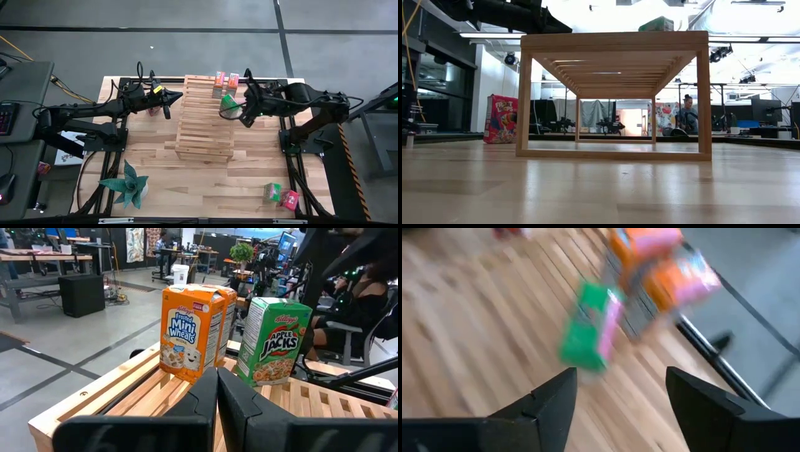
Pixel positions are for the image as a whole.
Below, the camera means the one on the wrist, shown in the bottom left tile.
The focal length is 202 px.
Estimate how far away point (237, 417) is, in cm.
6.9
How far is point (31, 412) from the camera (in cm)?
136.9
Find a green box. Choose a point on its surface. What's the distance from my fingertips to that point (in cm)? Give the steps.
Where the fingertips would meet: at (218, 376), depth ≈ 11.0 cm
Green box: at (273, 341), depth ≈ 25.5 cm
Ahead = object depth - fingertip depth = 25.5 - 11.0 = 14.5 cm
Right of the fingertips ≈ 8.3 cm
Down from the fingertips ≈ -2.0 cm
Distance = √(ahead² + right² + down²) = √(14.5² + 8.3² + (-2.0)²) = 16.8 cm
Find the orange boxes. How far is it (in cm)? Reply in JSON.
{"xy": [186, 330], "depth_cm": 26.1}
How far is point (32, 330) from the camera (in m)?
2.431
